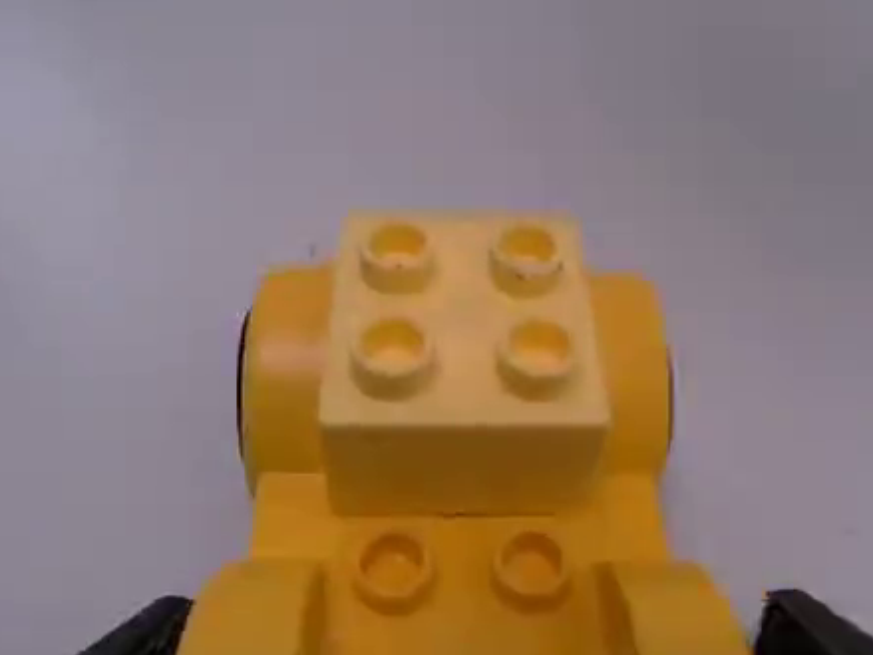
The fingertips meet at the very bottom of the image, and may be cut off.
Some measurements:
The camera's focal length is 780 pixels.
* **the paler four-stud block near (466, 367) forward distance from tips along the gripper's axis:** 11 millimetres
* **planar fingertip move to the paler four-stud block near (466, 367):** left by 2 millimetres, then up by 32 millimetres
